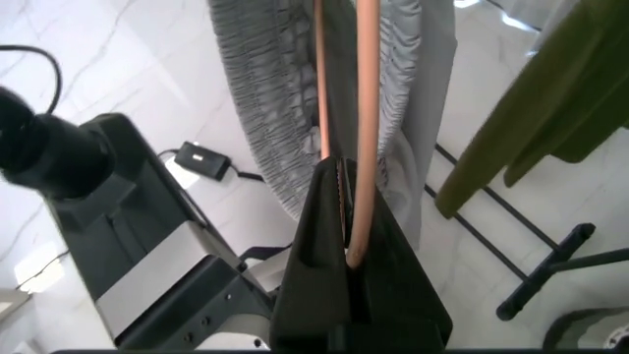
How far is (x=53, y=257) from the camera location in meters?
1.151

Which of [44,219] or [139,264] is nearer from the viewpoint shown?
[139,264]

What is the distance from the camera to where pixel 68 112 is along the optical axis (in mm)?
1400

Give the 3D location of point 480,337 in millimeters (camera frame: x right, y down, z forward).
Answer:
(487, 465, 914)

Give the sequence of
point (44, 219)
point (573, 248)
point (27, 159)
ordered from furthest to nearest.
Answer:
1. point (44, 219)
2. point (573, 248)
3. point (27, 159)

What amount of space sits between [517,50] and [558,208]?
25.40 inches

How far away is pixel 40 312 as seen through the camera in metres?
1.090

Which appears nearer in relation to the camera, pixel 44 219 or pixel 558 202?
pixel 558 202

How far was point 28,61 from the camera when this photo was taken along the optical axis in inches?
60.59

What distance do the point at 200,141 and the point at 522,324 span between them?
124.6cm

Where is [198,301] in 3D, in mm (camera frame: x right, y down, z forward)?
(-125, 135, 345)

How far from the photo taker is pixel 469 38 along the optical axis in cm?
129.9

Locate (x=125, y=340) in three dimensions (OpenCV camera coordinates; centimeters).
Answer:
(-19.8, 17.3, 33.3)

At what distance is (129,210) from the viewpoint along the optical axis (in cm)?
37.9

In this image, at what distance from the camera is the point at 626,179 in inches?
40.04

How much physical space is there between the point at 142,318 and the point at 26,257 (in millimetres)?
1232

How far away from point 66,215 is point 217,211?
2.523 feet

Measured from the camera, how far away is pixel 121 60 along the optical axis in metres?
1.484

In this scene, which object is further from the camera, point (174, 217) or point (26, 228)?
point (26, 228)

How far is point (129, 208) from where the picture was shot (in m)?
0.380

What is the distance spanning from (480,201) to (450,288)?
1.001ft

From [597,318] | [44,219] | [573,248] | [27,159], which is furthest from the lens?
[44,219]

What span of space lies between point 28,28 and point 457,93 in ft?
7.045
